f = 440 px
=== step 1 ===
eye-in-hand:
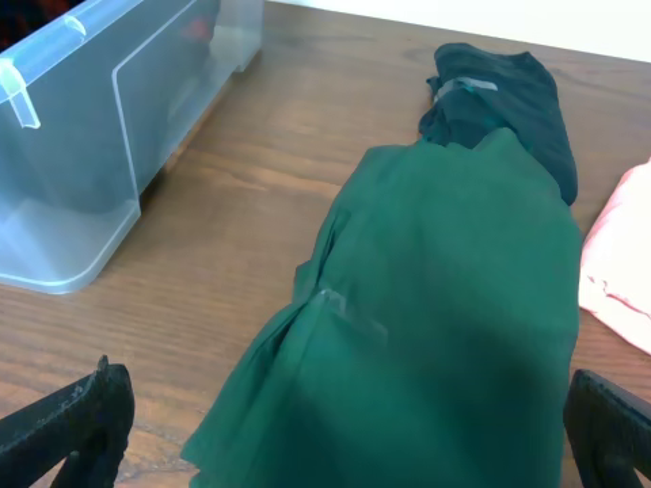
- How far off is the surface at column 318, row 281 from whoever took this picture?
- Approximately 22.5cm
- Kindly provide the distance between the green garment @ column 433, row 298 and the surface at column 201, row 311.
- Approximately 13.0cm
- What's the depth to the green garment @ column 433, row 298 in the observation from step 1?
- Approximately 22.0cm
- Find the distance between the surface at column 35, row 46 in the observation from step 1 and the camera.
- Approximately 17.9cm
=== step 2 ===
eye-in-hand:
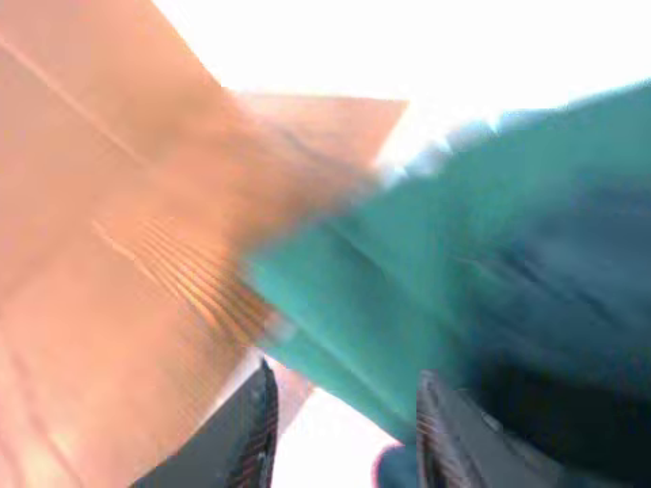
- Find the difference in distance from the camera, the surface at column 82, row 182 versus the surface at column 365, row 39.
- Approximately 22.9cm
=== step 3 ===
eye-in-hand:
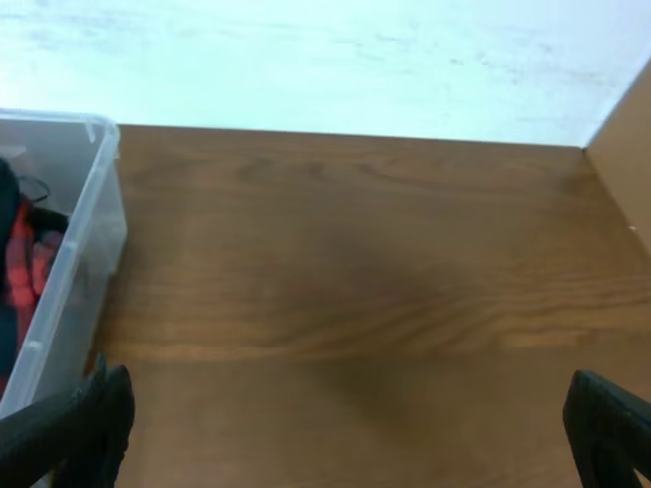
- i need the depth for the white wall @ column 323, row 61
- Approximately 57.0cm
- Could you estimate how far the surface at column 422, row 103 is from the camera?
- Approximately 63.0cm
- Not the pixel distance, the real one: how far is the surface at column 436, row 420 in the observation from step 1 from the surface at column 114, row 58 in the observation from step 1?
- Approximately 22.5cm
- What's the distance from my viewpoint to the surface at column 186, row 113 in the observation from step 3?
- Approximately 61.5cm
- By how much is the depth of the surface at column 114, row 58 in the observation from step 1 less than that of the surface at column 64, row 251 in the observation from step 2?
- 50.1cm
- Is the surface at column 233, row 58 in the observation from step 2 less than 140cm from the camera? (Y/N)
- Y
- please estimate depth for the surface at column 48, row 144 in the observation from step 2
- Approximately 68.2cm
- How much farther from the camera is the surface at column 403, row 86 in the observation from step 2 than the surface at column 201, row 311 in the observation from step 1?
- 26.6cm
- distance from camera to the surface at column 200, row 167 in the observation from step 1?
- Approximately 33.6cm
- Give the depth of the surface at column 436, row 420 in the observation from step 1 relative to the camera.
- Approximately 18.1cm
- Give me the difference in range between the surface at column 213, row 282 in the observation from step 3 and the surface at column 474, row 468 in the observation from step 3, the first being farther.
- Approximately 8.9cm
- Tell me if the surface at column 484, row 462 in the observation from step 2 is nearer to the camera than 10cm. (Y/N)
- Y
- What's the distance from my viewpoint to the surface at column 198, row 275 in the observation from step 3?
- Approximately 48.2cm
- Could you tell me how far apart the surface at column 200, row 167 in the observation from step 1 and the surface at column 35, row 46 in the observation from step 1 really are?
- Approximately 16.0cm
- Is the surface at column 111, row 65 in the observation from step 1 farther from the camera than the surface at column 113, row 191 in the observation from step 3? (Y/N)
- N
